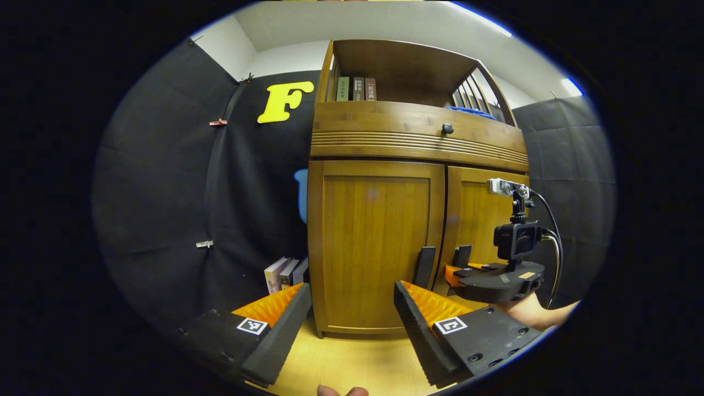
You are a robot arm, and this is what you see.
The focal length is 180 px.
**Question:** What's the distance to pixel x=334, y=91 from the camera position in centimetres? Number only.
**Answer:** 53.1

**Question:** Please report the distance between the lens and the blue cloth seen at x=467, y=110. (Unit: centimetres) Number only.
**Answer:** 38.5

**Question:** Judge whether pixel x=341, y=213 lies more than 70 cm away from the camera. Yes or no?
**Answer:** No

